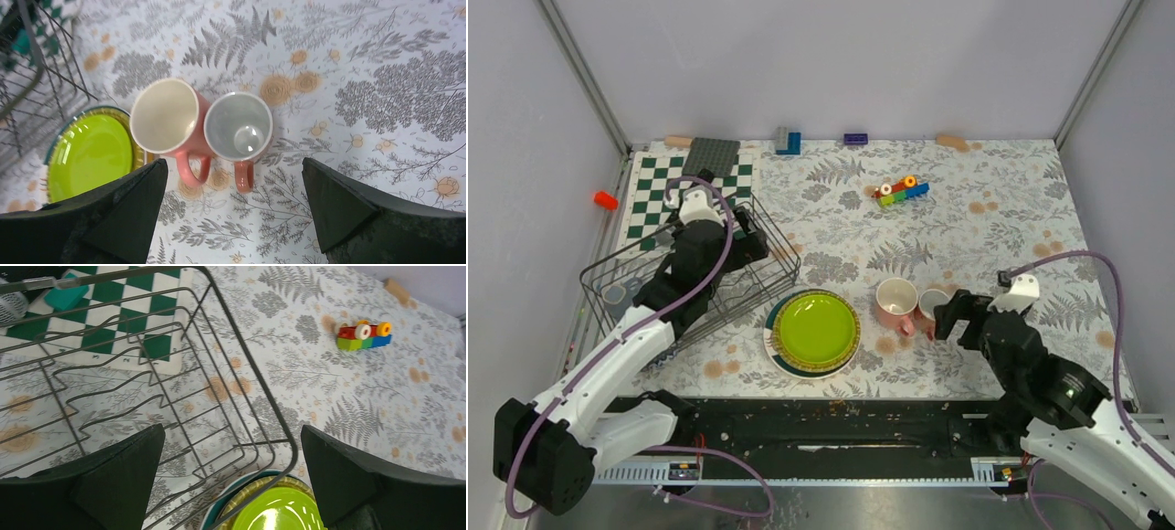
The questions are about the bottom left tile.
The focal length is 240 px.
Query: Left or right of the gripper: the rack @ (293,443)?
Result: Right
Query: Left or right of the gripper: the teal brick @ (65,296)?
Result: Left
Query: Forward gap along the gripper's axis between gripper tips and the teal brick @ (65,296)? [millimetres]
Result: 205 mm
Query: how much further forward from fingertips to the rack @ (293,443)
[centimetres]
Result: 4.5 cm
